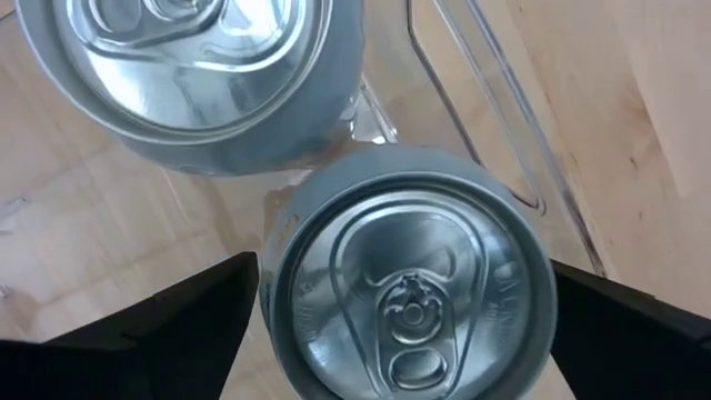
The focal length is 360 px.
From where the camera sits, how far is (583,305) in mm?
82

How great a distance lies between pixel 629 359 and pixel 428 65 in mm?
154

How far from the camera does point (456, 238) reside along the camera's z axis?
0.241ft

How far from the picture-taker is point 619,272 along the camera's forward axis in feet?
0.649

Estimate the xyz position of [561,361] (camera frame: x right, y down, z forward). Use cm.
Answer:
(5.1, 4.0, 9.0)

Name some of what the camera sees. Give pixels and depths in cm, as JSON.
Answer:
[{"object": "silver-topped soda can", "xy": [411, 291], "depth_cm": 7.4}]

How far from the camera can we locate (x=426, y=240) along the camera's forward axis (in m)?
0.073

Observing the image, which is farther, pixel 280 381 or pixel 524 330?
pixel 280 381

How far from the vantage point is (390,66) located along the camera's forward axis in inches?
7.26

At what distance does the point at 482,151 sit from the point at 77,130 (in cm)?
21.1

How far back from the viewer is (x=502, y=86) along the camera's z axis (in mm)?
186

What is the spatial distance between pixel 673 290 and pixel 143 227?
29.3 cm

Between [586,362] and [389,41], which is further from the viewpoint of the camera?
[389,41]

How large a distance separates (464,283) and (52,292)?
0.733ft

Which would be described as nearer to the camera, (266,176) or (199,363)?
(199,363)

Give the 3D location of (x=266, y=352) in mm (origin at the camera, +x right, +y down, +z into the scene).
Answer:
(-51, 84, 198)

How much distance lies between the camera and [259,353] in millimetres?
198

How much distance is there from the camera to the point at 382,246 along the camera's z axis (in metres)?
0.073
